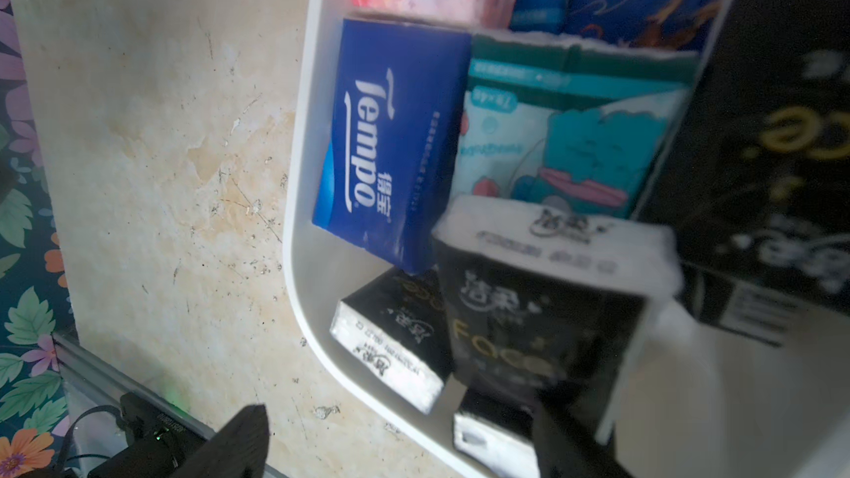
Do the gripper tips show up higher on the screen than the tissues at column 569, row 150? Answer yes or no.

No.

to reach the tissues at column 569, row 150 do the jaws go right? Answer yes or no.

yes

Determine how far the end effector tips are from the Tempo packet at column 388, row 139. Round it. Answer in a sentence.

The gap between the jaw tips and the Tempo packet at column 388, row 139 is about 8 cm.

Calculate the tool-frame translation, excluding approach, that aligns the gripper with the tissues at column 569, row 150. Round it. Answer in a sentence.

It's 4 cm to the right and 7 cm up in the gripper's frame.

